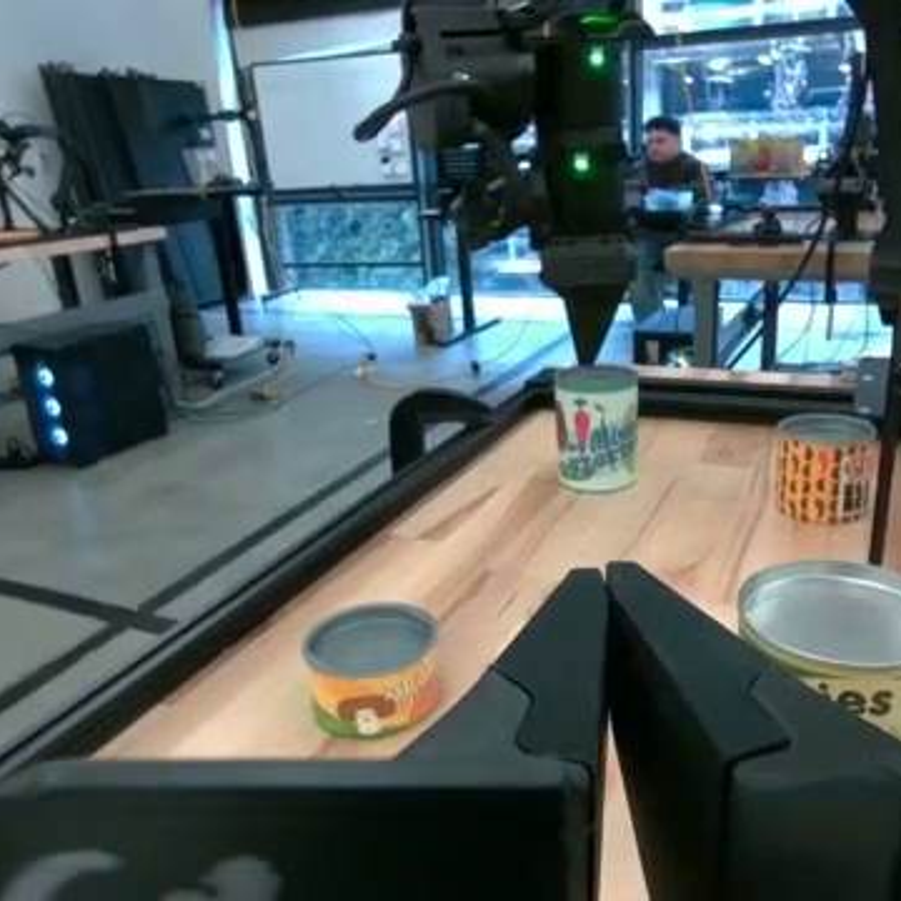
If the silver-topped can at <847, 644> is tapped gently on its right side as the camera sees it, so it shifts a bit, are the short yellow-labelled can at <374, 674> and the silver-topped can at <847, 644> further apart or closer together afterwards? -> closer together
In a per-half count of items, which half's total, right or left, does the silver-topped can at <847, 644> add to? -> right
